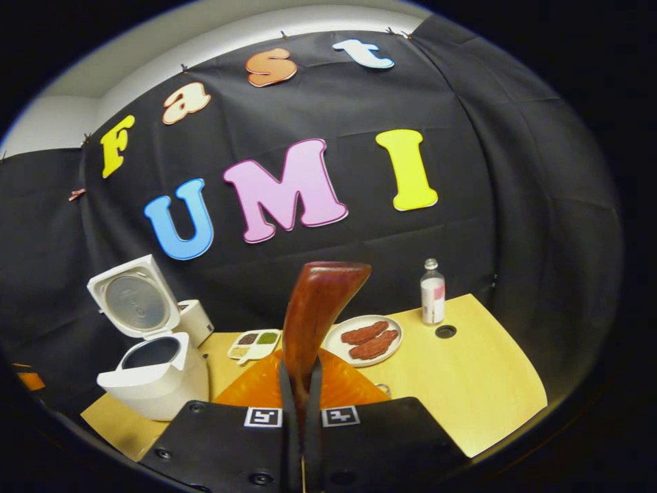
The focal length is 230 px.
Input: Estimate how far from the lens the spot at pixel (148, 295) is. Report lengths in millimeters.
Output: Somewhere near 405 millimeters.
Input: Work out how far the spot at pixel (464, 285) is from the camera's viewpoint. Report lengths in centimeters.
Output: Roughly 72 centimeters from the viewpoint.
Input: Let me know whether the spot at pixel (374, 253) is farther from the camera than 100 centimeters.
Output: No.
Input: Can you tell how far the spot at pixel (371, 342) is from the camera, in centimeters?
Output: About 49 centimeters.
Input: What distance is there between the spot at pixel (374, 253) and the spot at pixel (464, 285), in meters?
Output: ~0.41 meters
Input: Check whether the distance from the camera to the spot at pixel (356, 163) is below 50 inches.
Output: Yes.
